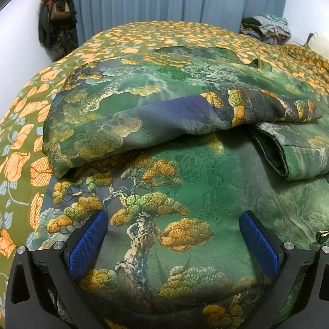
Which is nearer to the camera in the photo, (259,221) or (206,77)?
(259,221)

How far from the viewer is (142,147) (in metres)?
0.103

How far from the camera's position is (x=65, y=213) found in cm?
9.7

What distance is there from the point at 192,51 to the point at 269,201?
0.268 meters

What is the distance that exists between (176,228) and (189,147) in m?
0.057

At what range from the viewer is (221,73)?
137mm

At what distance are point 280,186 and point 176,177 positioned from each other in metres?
0.076

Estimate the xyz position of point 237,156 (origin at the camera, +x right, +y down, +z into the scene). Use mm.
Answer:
(54, -7, 108)

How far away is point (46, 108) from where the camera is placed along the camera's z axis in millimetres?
191

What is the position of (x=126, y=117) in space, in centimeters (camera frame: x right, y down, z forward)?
(-2.6, -3.1, 9.9)

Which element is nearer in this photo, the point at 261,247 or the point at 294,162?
the point at 261,247

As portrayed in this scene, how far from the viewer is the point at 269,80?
0.141m

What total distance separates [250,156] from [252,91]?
0.057 m

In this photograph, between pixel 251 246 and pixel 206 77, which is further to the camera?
pixel 206 77

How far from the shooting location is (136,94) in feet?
0.355

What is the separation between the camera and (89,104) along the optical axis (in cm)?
11.0

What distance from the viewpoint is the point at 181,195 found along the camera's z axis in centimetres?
9.7

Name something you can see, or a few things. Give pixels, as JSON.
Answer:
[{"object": "bed cover", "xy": [18, 157]}]
